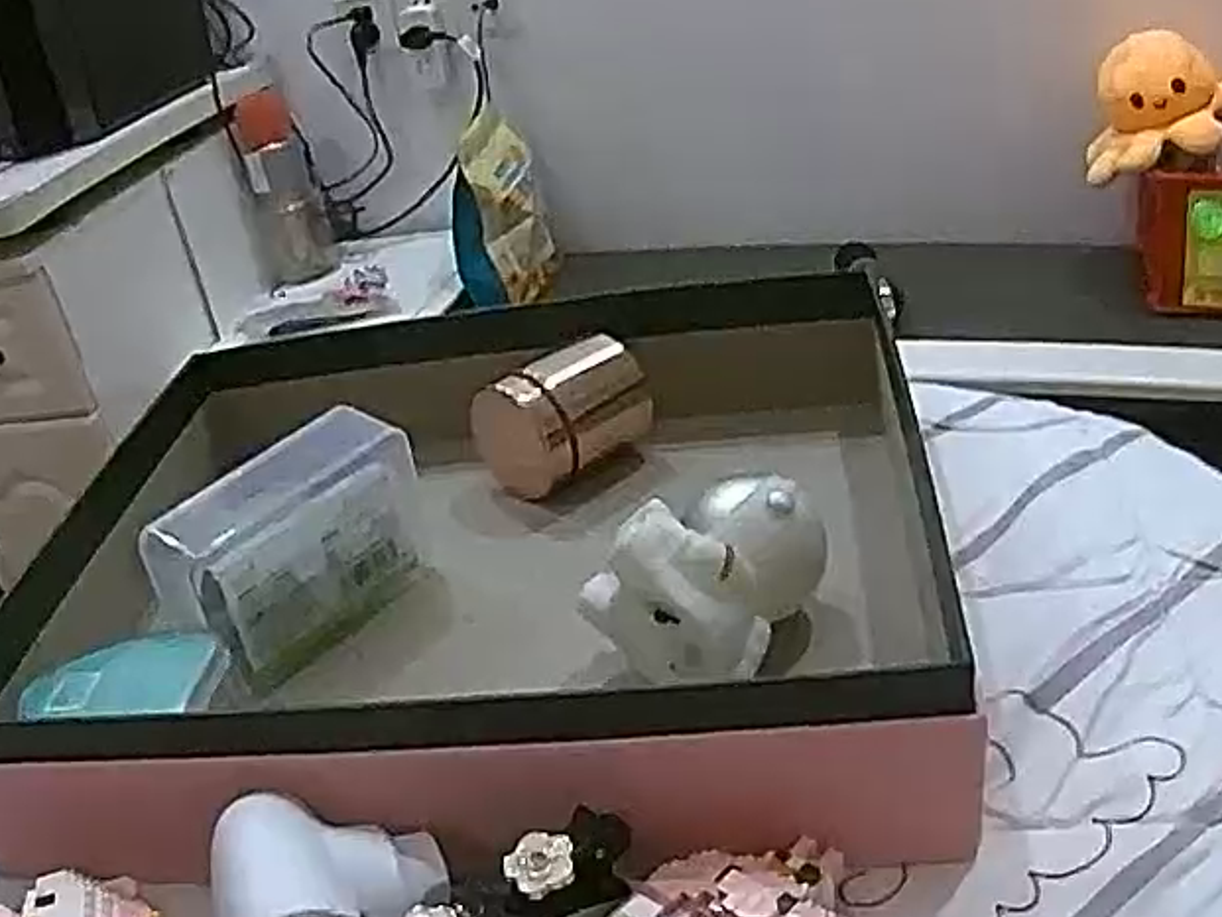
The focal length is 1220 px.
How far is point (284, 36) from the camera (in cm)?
148.2
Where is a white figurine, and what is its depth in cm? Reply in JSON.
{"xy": [715, 563], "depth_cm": 31.6}
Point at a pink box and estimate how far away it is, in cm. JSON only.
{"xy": [481, 788], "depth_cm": 28.5}
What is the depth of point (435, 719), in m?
0.278
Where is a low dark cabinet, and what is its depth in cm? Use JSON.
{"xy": [1205, 390], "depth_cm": 101.1}
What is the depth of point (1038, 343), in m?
1.120
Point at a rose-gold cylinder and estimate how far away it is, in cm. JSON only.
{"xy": [561, 410], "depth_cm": 42.5}
